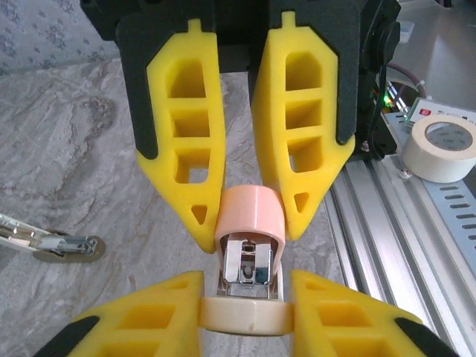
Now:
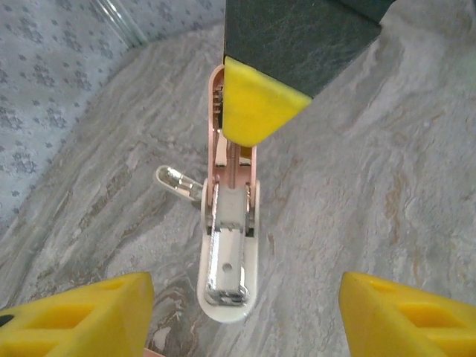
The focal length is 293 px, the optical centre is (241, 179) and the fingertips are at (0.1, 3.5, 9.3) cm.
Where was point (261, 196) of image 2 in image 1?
[120, 236]
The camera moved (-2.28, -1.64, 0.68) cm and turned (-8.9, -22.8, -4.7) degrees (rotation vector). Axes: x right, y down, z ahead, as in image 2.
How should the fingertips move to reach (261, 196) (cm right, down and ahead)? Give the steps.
In image 1: (120, 236)
Lens distortion: small
With the camera's turn undone = (120, 236) rotated by (8.9, 22.8, 4.7) degrees = (242, 182)
Disparity in x = 242 − 261 = -19 px
Pixels from centre = 242 − 241 = 1 px
Depth = (focal length × move right − pixels from centre × move ahead) / disparity = (293 × (-2.28) − 1 × 0.68) / (-19) = (-668.04 − 0.68) / (-19) = -668.72 / (-19) = 35.2 cm
Right of the camera = (x − centre x) × depth / focal length = (261 − 241) × 35.2 / 293 = 2.4 cm
Down from the camera = (y − centre y) × depth / focal length = (196 − 179) × 35.2 / 293 = 2.0 cm
From the fingertips = (right, down, depth) − fingertips = (2.4, 2.0, 35.2) − (0.1, 3.5, 9.3) = (2.3, -1.5, 25.9) cm
Would closing now pinch that exact spot? no
